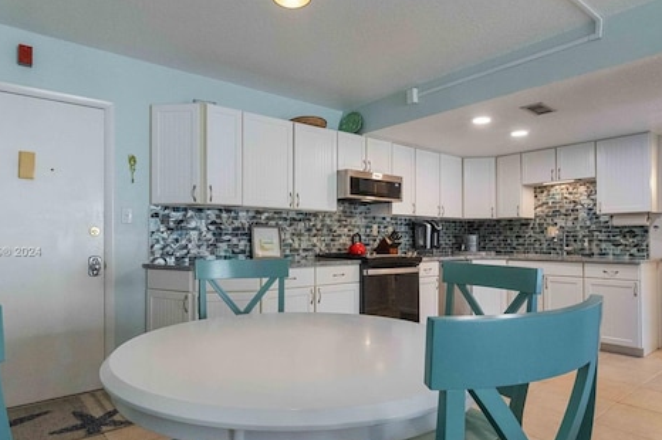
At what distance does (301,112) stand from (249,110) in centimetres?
59

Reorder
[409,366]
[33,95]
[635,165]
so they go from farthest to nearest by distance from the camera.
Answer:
1. [635,165]
2. [33,95]
3. [409,366]

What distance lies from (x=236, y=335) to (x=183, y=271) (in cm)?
165

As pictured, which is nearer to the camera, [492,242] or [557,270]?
[557,270]

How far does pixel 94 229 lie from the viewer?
286cm

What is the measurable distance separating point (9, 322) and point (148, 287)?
2.82 ft

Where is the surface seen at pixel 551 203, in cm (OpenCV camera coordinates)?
(261, -18, 507)

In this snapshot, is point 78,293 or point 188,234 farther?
point 188,234

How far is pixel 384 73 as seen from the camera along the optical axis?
3.45m

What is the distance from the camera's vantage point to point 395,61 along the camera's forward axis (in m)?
3.23

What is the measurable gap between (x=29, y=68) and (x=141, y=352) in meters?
2.53

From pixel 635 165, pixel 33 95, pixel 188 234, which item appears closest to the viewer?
pixel 33 95

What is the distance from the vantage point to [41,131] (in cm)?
271

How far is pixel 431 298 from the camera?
4398 millimetres

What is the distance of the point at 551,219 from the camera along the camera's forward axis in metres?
5.05

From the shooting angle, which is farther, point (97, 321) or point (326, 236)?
point (326, 236)

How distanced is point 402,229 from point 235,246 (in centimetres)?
219

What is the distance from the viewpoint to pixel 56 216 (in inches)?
107

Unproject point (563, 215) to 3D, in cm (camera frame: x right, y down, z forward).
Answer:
(268, -4, 495)

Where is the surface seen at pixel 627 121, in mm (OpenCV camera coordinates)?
(2564, -842, 3805)

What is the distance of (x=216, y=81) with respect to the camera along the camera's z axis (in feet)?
11.5

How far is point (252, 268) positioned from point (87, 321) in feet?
5.11

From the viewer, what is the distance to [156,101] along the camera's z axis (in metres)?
3.19
